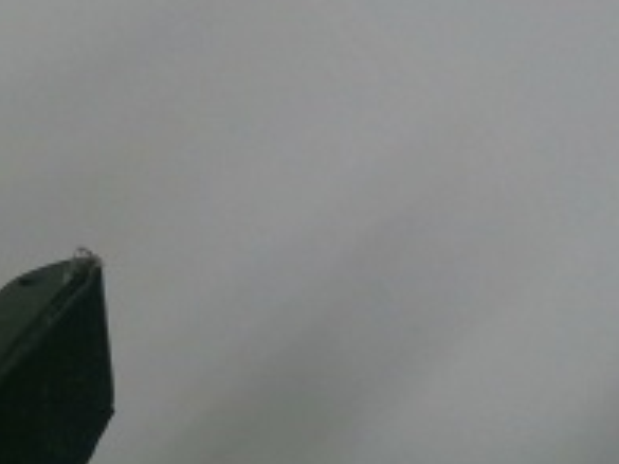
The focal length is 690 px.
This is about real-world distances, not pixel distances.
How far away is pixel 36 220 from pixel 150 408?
5.6 cm

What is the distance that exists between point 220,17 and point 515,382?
0.126 meters

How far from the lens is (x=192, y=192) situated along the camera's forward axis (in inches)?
6.87

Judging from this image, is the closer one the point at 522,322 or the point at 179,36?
the point at 522,322

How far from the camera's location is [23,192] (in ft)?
0.573

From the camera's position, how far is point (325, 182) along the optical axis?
0.175 m

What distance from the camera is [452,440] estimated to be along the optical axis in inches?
5.88

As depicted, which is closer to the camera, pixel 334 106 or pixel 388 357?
pixel 388 357

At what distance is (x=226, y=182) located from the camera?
176 mm

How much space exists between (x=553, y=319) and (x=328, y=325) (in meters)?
0.053

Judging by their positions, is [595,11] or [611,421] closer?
[611,421]

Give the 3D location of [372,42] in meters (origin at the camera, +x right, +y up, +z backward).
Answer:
(0.018, 0.052, -0.193)

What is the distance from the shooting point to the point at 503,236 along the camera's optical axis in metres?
0.169

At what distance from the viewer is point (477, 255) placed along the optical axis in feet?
0.547

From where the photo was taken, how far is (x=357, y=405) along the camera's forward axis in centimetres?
15.2

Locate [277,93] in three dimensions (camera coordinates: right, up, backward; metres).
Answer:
(-0.008, 0.037, -0.186)

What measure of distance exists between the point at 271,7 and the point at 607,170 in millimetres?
102

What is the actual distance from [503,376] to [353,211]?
0.173 feet

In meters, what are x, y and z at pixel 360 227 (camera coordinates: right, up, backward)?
(0.013, 0.001, -0.170)

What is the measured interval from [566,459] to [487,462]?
1.7 centimetres

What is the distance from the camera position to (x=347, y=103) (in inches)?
7.29
